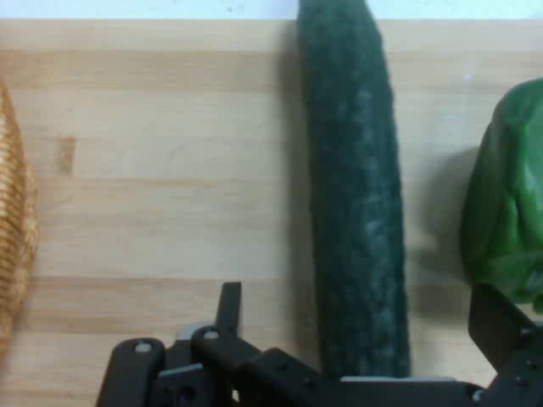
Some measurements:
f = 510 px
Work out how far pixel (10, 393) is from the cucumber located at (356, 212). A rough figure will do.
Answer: roughly 6 inches
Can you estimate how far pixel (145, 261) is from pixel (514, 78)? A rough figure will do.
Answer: Straight line: 8 inches.
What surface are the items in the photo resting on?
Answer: They are resting on a light wooden surface.
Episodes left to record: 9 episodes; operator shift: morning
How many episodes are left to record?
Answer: 9 episodes
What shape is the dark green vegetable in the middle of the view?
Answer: It is long, straight and roughly cylindrical.
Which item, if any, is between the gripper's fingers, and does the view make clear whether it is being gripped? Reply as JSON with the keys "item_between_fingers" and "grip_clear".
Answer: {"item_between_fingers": "cucumber", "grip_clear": false}
